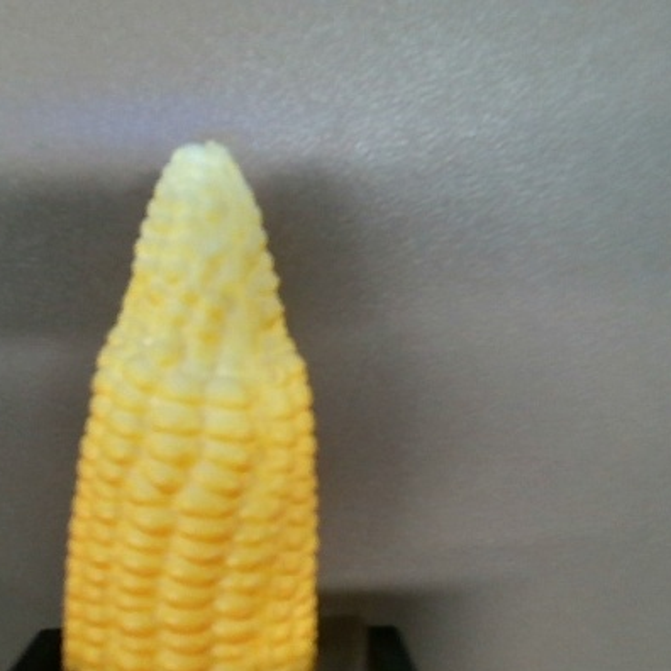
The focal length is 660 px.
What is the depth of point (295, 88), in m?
0.116
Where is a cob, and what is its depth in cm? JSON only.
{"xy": [194, 507], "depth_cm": 10.2}
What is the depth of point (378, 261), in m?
0.125
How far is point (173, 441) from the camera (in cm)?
10.1
